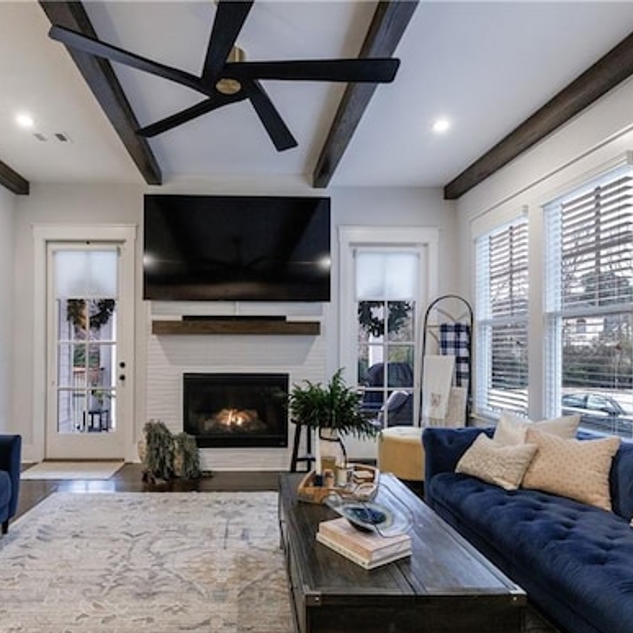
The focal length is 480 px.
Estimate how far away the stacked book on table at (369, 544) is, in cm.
176.0
